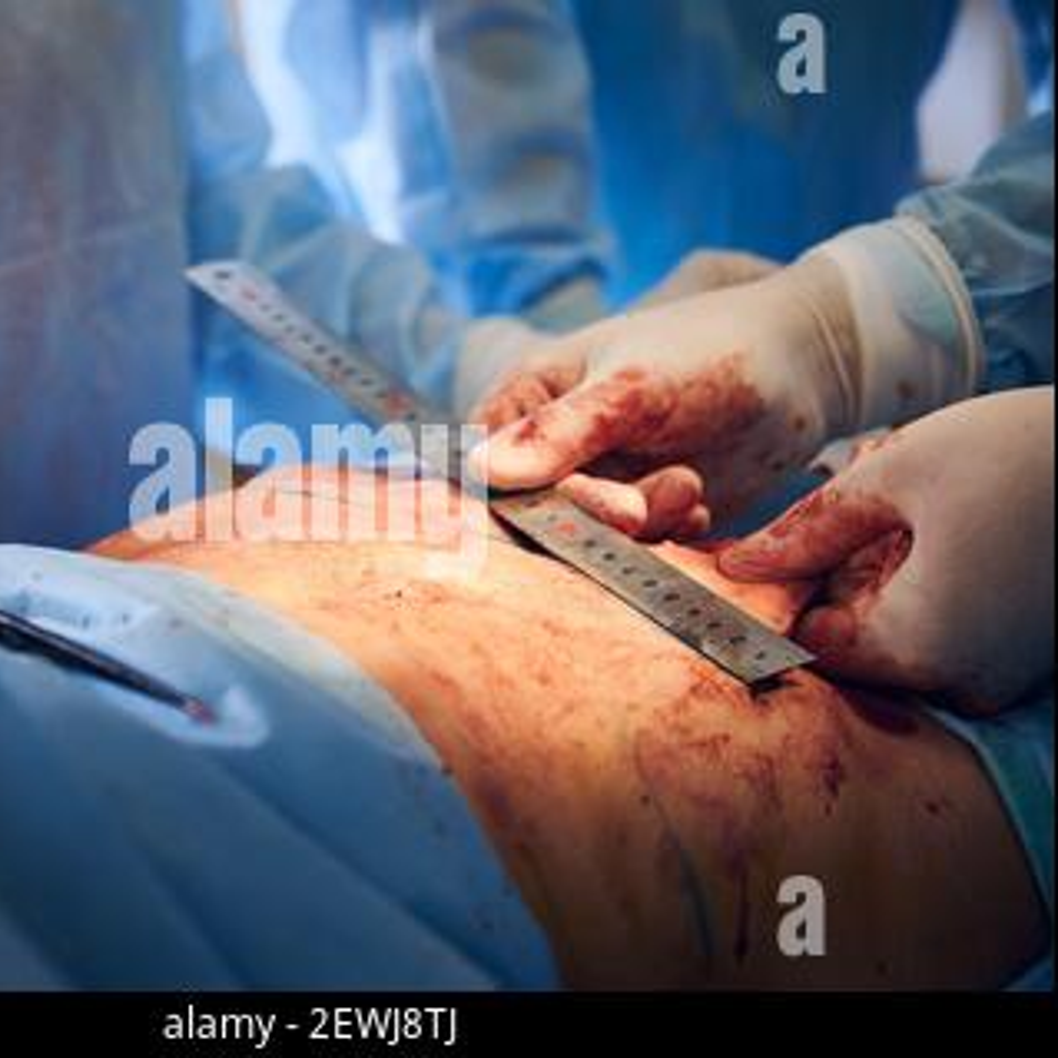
Taking its longest dimension, the metal ruler measures about 8.2 inches.
The estimated depth of the metal ruler from the camera is 30.8 inches.
As far as I can tell, the white latex glove at column 744, row 373 is 32.5 inches from the camera.
